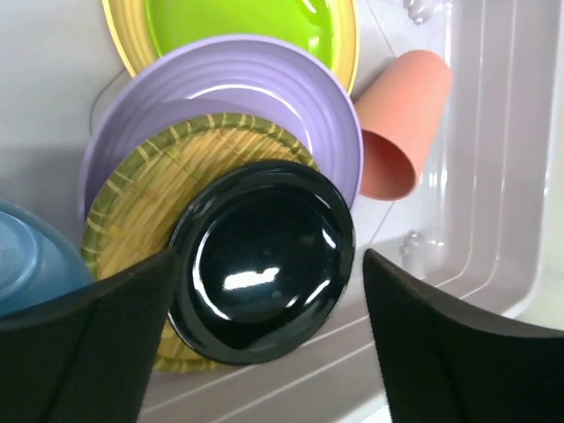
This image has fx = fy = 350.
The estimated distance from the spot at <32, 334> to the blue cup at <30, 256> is 15.9 centimeters.
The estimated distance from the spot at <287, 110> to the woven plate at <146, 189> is 10.5 centimeters.
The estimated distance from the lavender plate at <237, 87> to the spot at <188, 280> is 12.1 centimeters.
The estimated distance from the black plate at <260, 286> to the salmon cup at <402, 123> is 16.7 centimeters.
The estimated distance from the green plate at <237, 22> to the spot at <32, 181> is 17.4 centimeters.
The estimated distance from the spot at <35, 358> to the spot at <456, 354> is 8.2 centimeters.
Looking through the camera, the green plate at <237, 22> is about 25.2 centimeters away.
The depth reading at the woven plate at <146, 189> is 19.5 centimeters.
